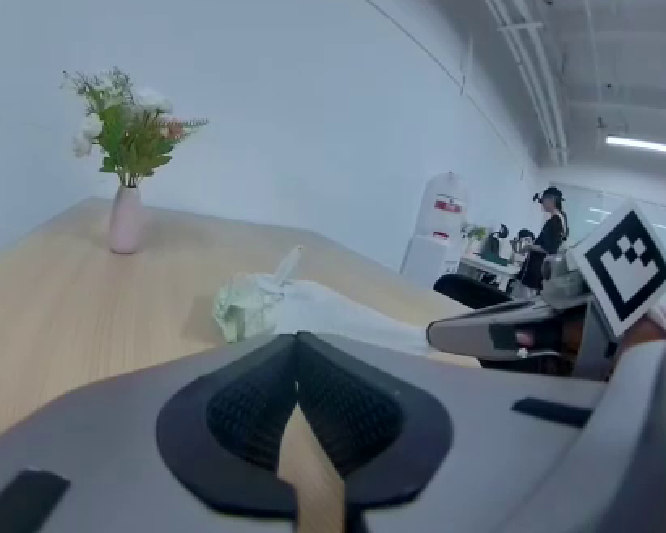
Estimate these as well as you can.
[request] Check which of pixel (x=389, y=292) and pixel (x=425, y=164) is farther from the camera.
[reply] Pixel (x=425, y=164).
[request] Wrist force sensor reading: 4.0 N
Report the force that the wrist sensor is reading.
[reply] 4.0 N
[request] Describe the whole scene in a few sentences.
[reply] A light wooden table stands against a pale wall, with a pink vase of flowers and a crumpled, pale, thin-looking material on it. A gripper fills the foreground, and another device with a black-and-white square marker is on the right. In the background, a person in dark clothing stands near a desk in a room with exposed ceiling pipes.
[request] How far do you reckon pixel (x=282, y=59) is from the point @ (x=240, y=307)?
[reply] 109.3 cm.
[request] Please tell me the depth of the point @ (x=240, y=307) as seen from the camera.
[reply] 25.4 cm.
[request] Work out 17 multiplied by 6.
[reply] 102
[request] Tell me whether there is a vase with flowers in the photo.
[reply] Yes, there is.
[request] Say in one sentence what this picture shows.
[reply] It shows a gripper's view of a wooden table holding a flower vase and a crumpled pale material, with a second device at the right and a person in the background.
